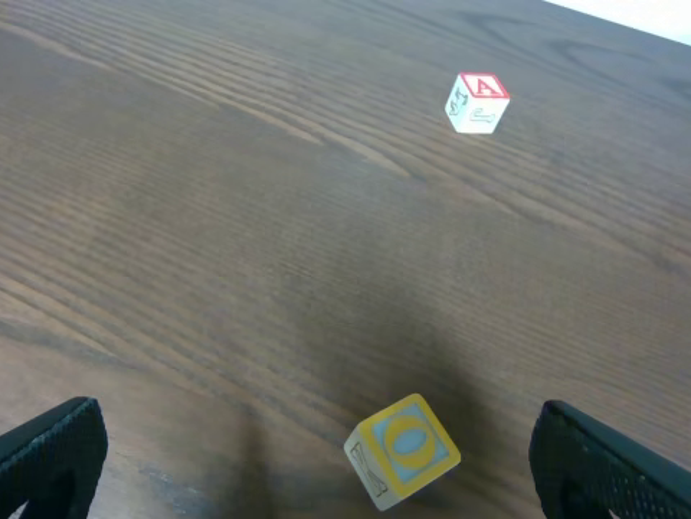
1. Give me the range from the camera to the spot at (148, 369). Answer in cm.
20.1cm
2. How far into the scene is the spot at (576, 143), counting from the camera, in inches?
14.4in
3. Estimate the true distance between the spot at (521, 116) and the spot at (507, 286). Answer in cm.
17.1cm
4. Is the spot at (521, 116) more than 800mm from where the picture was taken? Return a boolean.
false
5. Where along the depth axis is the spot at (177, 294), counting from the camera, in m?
0.225m
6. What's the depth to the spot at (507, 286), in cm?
26.9cm
